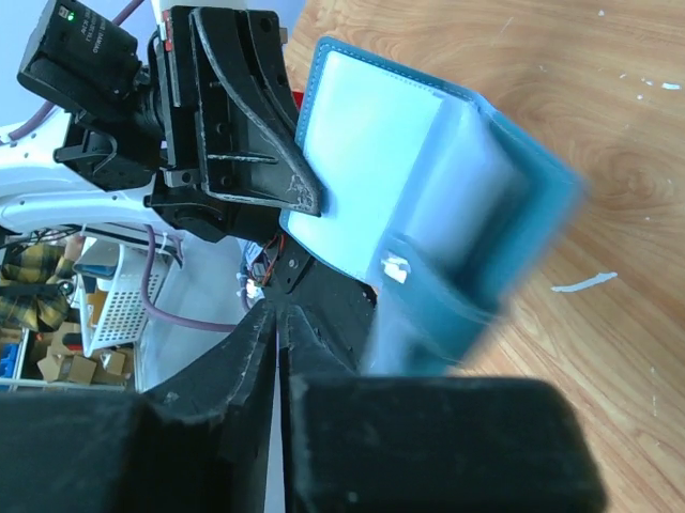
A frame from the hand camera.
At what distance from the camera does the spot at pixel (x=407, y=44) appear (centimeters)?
I'd say 42.7 centimeters.
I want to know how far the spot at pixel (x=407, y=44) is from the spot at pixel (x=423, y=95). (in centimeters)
~27.9 centimeters
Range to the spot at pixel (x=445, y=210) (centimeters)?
Close to 18.2 centimeters.
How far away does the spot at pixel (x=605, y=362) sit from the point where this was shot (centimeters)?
24.0 centimeters or so.
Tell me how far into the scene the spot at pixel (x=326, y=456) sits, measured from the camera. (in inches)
Estimated at 1.2 inches.
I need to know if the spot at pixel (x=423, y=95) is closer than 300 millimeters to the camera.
yes
